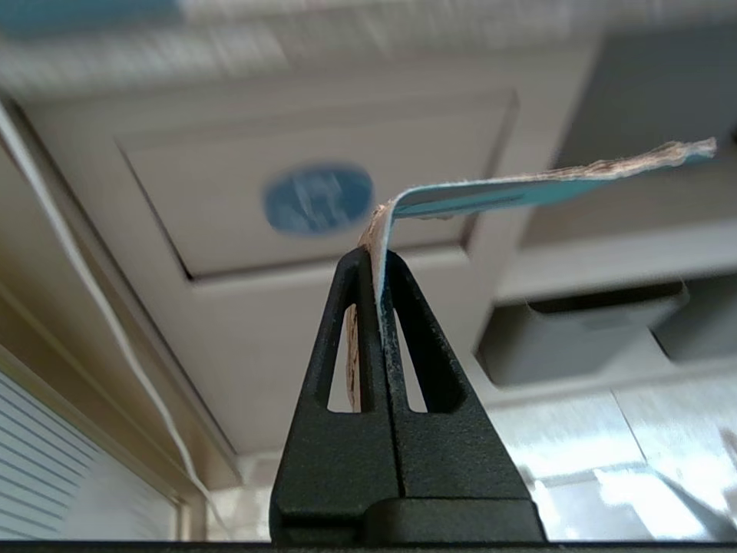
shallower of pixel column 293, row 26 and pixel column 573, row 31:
Pixel column 293, row 26
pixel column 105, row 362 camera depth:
0.493 metres
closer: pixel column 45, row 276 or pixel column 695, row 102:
Pixel column 45, row 276
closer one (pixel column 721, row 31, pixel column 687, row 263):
Pixel column 721, row 31
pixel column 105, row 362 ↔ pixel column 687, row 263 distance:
0.741 metres
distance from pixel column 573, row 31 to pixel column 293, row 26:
0.169 metres
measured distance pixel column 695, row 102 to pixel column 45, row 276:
0.781 metres
